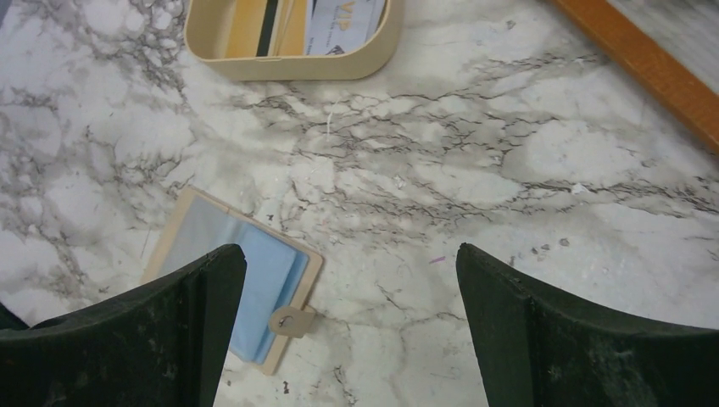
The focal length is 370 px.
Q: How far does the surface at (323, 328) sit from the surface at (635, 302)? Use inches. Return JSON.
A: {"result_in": 8.3}
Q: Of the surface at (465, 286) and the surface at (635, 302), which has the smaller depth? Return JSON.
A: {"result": "surface at (465, 286)"}
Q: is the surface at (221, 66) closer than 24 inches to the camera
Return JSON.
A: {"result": true}
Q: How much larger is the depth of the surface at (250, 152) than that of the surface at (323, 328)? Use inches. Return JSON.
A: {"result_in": 1.9}
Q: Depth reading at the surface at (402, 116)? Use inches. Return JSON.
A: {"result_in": 11.5}
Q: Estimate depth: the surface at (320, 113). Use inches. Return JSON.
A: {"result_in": 12.4}
